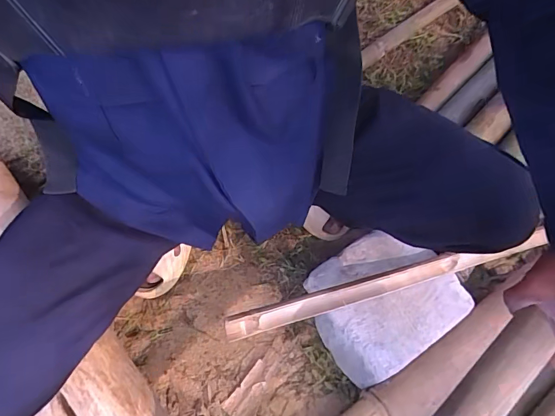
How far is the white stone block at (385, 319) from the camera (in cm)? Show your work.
Edges: (336, 363), (456, 275)
Actual span ≈ 25.2 cm
Span in pixels = sqrt((456 - 336)^2 + (363 - 275)^2) = 149 px
Focal length ≈ 390 px
Depth = focal length * actual span / span in pixels = 390 * 25.2 / 149 = 66.0 cm
